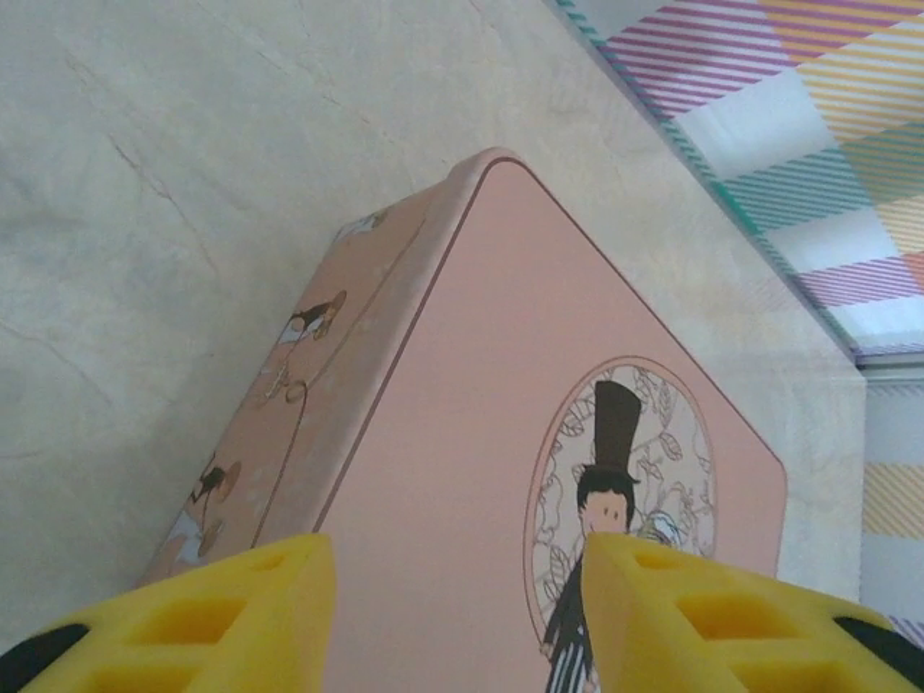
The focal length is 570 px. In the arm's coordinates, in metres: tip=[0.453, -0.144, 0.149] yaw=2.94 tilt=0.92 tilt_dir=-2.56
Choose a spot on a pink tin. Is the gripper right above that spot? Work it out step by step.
Pink tin: at (477, 376)
Where the gripper would land: (246, 511)
Offset right in the picture ≈ 0.043 m
Offset up in the picture ≈ 0.036 m
Picture right, in the arm's axes = (cos(yaw), sin(yaw)) = (cos(2.94), sin(2.94)) = (-0.980, 0.200)
Picture up, in the arm's axes = (-sin(yaw), cos(yaw)) = (-0.200, -0.980)
Move = offset right × picture right + offset up × picture up = 0.043 × (-0.980, 0.200) + 0.036 × (-0.200, -0.980) = (-0.049, -0.027) m
Goal = tip + move = (0.453, -0.144) + (-0.049, -0.027) = (0.404, -0.171) m
Length of the move = √((-0.049)² + (-0.027)²) = 0.056 m
Lined up (within 0.02 m)? 0.056 ≥ 0.02, so no
